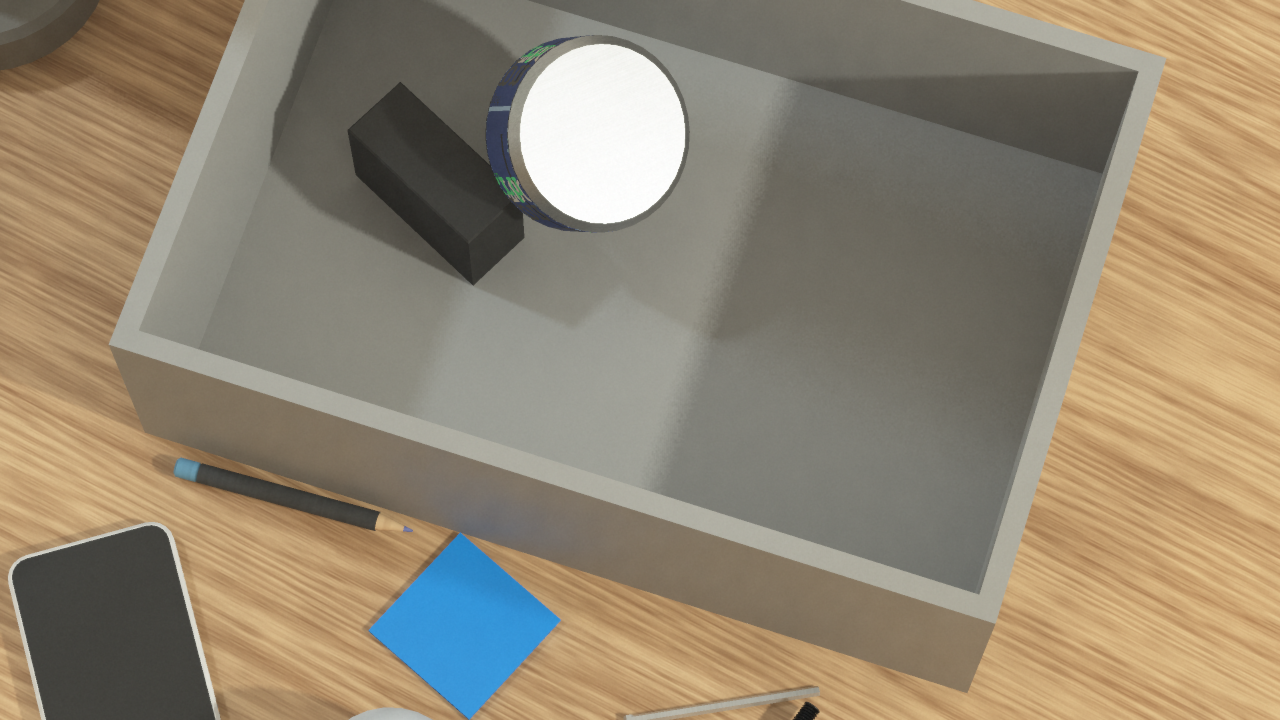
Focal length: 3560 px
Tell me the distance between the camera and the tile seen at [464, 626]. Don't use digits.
One hundred fifty-five centimetres
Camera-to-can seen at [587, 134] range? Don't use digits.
One hundred fifty-three centimetres
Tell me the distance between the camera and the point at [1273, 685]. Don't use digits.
One hundred fifty-four centimetres
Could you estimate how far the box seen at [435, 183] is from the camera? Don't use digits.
One hundred fifty-five centimetres
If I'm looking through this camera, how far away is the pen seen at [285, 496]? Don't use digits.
One hundred fifty-six centimetres
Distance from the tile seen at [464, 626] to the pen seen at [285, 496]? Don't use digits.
Ten centimetres
